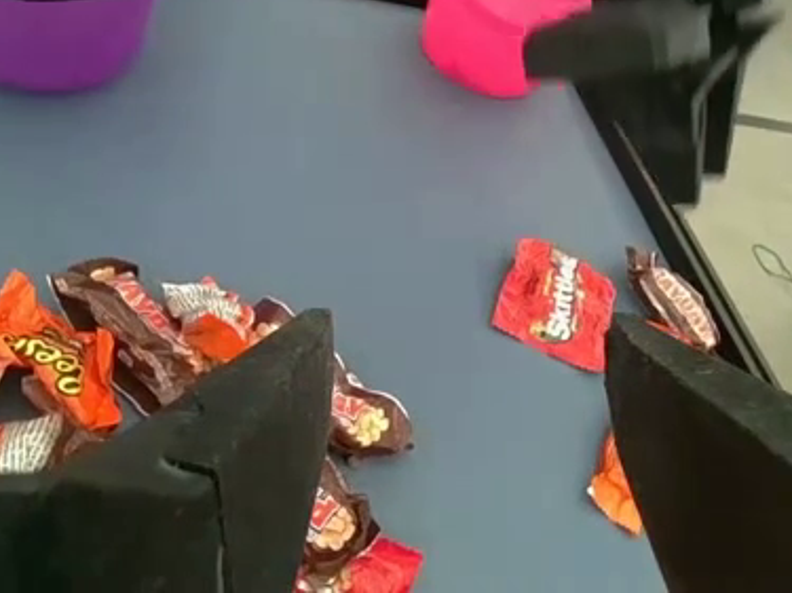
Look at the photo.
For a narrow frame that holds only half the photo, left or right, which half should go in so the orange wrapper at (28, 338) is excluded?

Right.

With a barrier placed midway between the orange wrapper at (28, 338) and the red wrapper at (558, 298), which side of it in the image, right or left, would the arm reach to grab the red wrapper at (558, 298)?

Right.

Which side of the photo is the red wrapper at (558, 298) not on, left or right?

Left.

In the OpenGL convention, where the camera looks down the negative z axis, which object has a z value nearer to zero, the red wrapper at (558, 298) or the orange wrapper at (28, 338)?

The orange wrapper.

